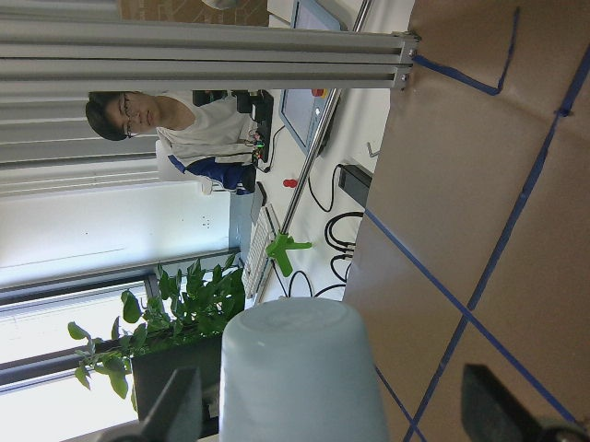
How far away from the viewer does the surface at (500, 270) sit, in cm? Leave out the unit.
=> 46.7
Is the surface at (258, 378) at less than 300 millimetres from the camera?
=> Yes
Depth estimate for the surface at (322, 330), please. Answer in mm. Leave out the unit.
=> 154
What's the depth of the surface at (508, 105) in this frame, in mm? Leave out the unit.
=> 429
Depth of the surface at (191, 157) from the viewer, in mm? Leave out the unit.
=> 1606
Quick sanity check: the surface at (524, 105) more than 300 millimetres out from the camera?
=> Yes
